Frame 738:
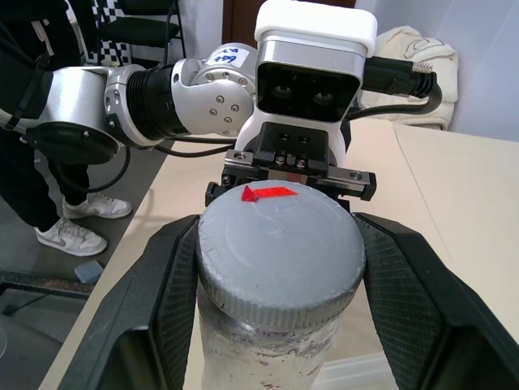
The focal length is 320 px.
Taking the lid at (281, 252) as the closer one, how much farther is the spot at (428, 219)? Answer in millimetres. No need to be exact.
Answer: 363
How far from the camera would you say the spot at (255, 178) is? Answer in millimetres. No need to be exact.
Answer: 159
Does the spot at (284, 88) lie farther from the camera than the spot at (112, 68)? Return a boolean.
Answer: false
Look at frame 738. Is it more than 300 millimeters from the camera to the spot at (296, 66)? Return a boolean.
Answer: false
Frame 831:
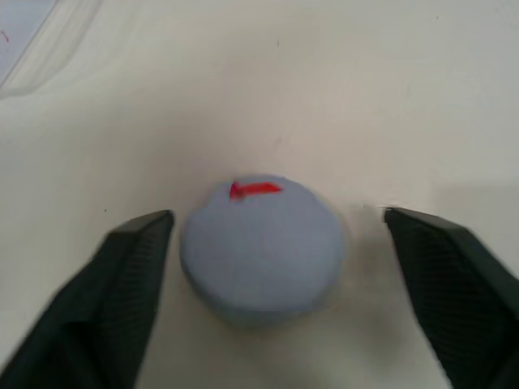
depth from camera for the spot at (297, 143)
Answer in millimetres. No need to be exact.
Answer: 142
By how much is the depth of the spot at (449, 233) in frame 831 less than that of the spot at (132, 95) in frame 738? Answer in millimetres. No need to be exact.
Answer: 188
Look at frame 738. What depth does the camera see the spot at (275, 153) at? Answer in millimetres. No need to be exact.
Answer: 157
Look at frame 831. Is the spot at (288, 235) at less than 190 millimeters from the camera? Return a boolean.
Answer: true
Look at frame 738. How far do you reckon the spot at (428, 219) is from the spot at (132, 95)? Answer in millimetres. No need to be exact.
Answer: 408
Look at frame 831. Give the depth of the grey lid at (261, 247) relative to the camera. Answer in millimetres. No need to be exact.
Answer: 90
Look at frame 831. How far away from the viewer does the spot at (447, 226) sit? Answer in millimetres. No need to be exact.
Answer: 74
